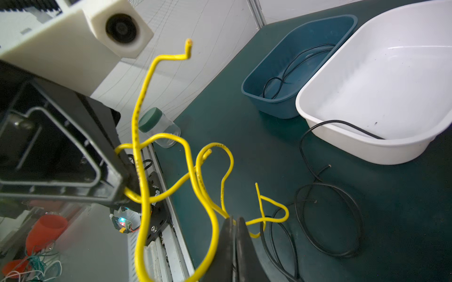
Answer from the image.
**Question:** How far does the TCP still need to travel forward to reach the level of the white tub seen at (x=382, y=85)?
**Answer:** ~20.7cm

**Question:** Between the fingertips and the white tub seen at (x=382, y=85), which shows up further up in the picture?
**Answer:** The white tub seen at (x=382, y=85)

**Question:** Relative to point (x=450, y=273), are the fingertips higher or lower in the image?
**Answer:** Higher

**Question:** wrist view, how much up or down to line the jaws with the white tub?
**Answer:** 3.9cm up

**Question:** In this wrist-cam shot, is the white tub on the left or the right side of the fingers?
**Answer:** Right

